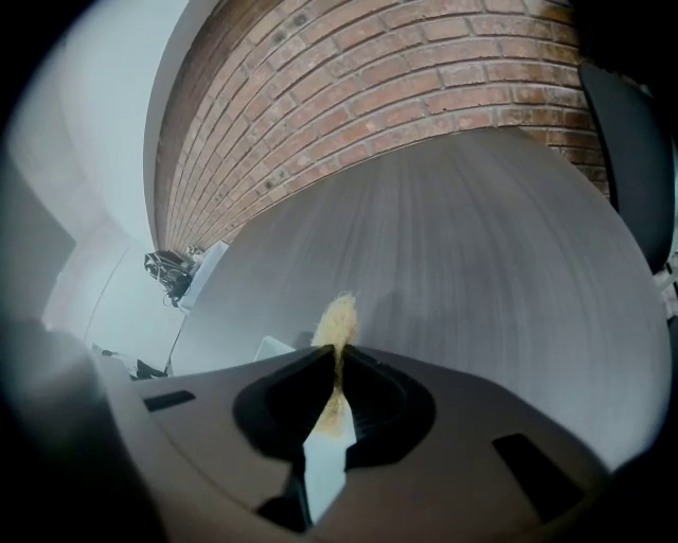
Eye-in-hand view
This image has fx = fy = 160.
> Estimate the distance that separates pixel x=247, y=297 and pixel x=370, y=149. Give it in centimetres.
~51.4 cm
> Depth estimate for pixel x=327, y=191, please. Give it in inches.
~16.8 in
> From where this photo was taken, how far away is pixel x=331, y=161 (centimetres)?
~46.4 cm
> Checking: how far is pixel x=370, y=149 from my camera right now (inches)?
~15.7 in
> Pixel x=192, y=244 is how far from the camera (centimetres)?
~140.7 cm
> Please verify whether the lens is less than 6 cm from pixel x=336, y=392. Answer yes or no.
No
